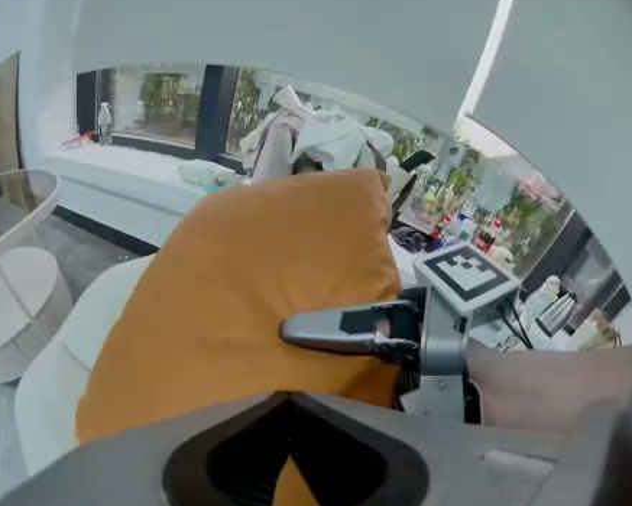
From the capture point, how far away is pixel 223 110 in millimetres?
765

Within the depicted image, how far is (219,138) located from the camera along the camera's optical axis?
820 mm

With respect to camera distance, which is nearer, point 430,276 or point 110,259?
point 430,276

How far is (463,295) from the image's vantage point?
14.4 centimetres

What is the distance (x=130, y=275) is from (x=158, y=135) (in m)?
0.951

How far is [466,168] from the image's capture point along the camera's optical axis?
0.995 meters

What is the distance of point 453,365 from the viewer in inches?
4.94

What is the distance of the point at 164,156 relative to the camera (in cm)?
80.4

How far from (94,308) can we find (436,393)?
505 mm

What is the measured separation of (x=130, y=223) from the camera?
0.714 metres

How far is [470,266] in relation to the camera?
0.165 m

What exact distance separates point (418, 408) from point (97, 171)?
113.4cm

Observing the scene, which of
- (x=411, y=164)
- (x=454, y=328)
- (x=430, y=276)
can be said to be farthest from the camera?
(x=411, y=164)

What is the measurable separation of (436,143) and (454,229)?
1.855 ft

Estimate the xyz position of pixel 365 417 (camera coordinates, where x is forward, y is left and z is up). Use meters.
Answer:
(0.067, -0.020, -0.059)

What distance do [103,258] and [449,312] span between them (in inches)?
46.76

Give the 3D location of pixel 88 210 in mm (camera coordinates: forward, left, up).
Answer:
(709, 1028, 245)

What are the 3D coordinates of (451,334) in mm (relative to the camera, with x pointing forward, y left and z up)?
(131, -93, -52)

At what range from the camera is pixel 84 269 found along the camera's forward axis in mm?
640

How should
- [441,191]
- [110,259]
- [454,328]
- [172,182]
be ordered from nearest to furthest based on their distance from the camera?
[454,328] → [172,182] → [110,259] → [441,191]

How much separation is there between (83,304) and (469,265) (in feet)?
1.893

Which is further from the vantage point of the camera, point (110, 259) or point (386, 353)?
point (110, 259)

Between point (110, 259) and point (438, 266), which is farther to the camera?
point (110, 259)
